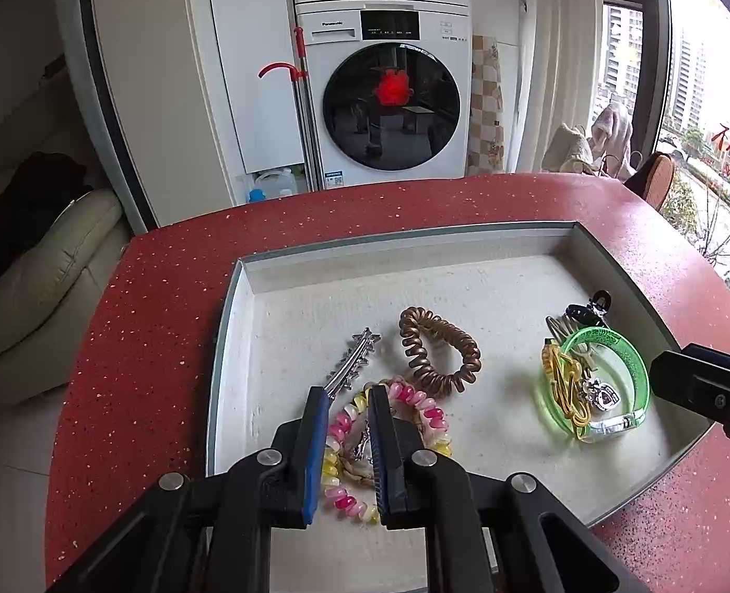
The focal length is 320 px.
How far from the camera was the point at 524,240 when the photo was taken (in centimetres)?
24.6

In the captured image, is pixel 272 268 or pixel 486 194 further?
pixel 486 194

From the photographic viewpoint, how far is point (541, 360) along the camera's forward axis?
0.595 ft

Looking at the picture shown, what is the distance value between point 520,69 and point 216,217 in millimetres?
1447

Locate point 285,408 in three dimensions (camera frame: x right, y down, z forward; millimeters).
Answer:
(-45, 63, 170)

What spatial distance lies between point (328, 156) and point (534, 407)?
1.099 metres

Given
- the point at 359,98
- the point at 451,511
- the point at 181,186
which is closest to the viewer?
the point at 451,511

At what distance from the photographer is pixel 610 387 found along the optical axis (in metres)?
0.159

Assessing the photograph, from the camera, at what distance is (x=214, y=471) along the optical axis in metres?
0.115

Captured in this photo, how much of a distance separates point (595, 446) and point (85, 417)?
346 millimetres

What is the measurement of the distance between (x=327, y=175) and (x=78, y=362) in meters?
1.064

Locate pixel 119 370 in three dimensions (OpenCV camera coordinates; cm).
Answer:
(-19.1, 5.6, 19.4)

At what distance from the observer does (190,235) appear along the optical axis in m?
0.319

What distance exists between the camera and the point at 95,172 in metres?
0.775

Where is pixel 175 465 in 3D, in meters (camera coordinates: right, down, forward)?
(-0.110, 0.098, 0.145)

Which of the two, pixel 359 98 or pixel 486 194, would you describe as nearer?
pixel 486 194

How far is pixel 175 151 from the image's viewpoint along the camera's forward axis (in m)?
0.681

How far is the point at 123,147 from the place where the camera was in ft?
2.046

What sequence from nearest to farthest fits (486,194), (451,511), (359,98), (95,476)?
(451,511) < (95,476) < (486,194) < (359,98)

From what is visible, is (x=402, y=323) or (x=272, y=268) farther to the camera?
(x=272, y=268)

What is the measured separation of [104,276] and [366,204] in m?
0.754

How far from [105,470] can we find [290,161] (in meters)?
1.145

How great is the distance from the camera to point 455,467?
73 millimetres
